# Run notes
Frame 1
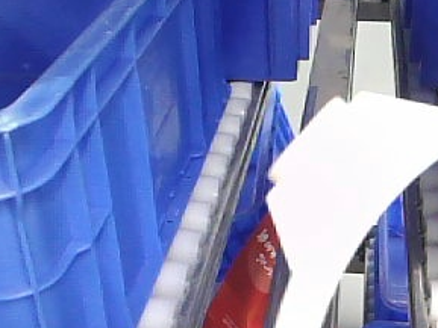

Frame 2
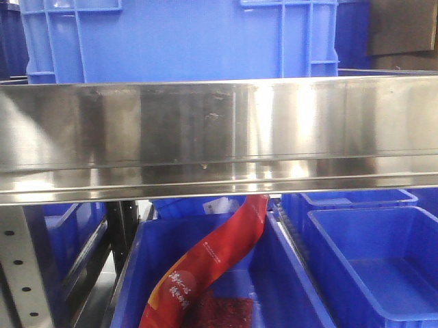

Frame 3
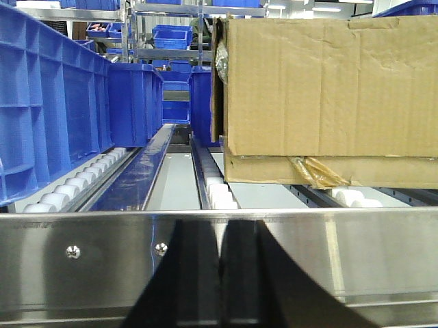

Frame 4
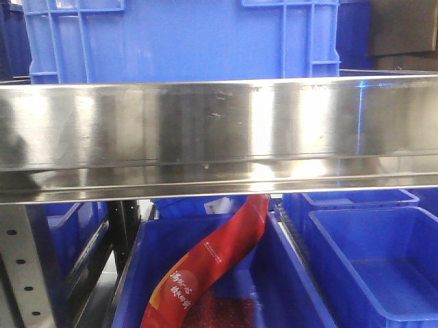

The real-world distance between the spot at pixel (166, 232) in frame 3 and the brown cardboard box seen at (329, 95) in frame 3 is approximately 10.0 in.
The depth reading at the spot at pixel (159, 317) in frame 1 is 17.1 in.
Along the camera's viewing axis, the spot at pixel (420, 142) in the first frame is 4.3 in out.
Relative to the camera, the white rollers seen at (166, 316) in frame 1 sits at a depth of 17.2 in.
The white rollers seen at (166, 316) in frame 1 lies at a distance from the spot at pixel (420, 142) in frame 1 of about 13.6 in.
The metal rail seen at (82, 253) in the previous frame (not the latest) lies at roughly 8.6 in from the camera.
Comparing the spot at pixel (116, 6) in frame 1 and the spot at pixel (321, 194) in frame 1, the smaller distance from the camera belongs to the spot at pixel (321, 194) in frame 1.
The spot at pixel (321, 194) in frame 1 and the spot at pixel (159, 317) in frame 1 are 13.0 in apart.
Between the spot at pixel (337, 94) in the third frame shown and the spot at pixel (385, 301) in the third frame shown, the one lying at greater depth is the spot at pixel (337, 94) in the third frame shown.
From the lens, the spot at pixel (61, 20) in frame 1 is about 26.7 in away.
